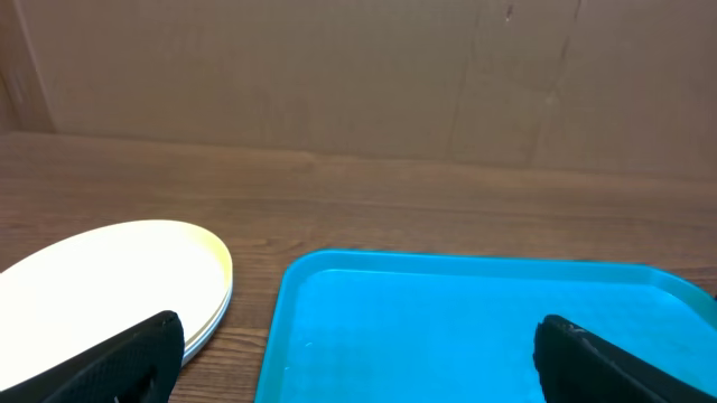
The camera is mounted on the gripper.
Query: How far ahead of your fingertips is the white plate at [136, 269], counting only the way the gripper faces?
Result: 20.0 centimeters.
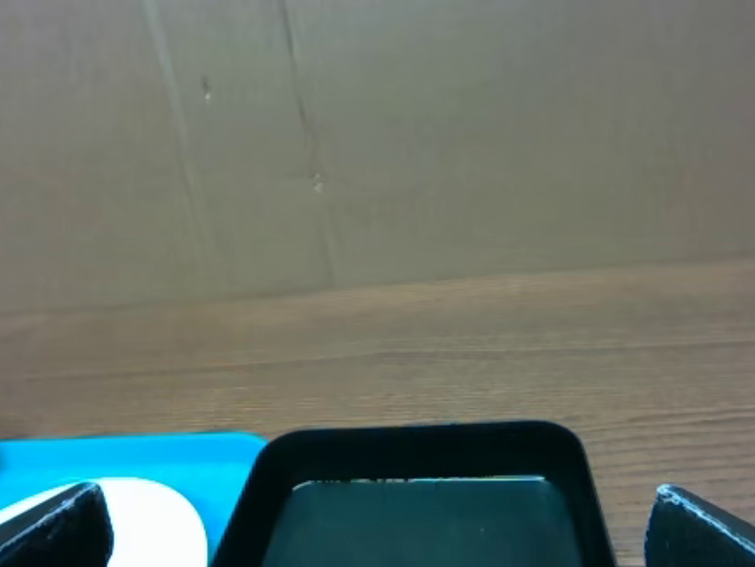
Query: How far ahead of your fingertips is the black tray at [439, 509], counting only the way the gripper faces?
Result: 17.9 centimeters.
